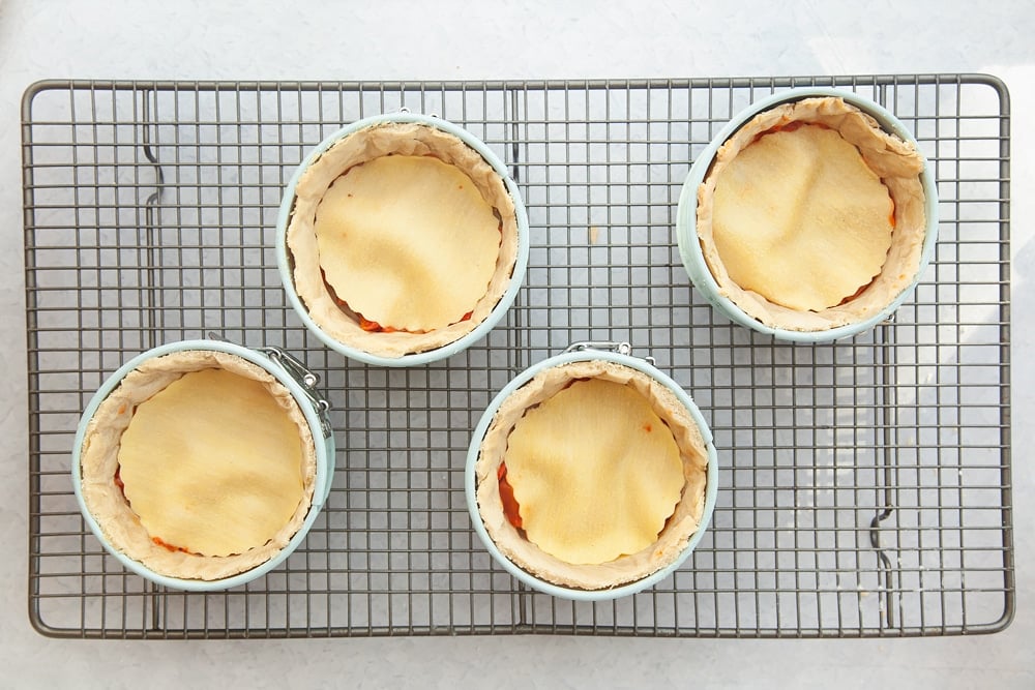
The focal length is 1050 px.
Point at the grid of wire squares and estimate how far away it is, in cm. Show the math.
Pixel: (601, 263)
Endpoints: (29, 306), (1007, 422)
Apparent span = √((1007 − 29)² + (422 − 306)²) = 985 px
Physical span ≈ 46.4 cm
Distance from the camera = focal length × physical span / apparent span = 1050 × 46.4 / 985 = 49.5 cm
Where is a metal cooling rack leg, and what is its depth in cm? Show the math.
Pixel: (153, 271)
Endpoints: (149, 89), (157, 631)
Apparent span = √((157 − 149)² + (631 − 89)²) = 542 px
Physical span ≈ 24.8 cm
Distance from the camera = focal length × physical span / apparent span = 1050 × 24.8 / 542 = 48.0 cm
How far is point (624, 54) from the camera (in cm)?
51.3
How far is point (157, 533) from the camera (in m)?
0.450
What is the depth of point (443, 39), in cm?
51.3
